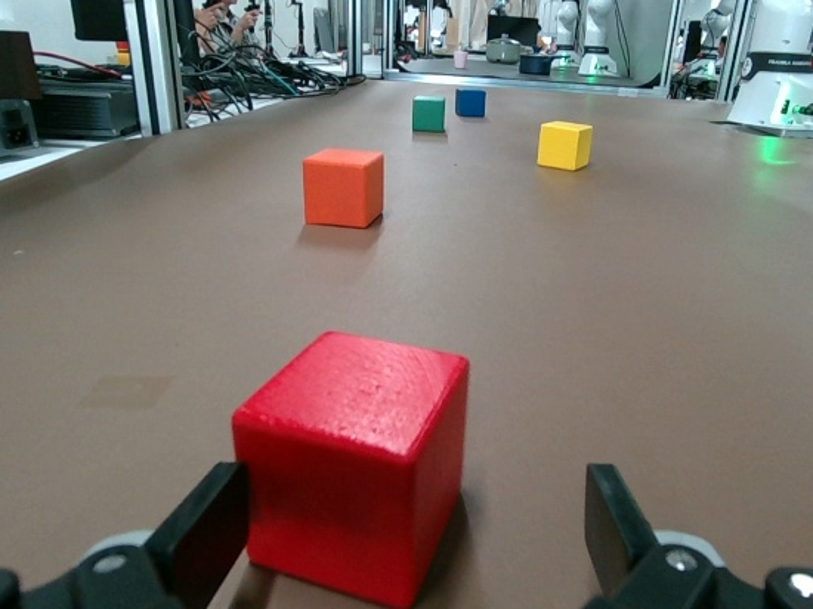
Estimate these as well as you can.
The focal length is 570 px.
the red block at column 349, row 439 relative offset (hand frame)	left by 13 millimeters, up by 24 millimeters, back by 32 millimeters
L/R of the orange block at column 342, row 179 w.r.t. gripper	left
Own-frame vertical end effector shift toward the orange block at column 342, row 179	up
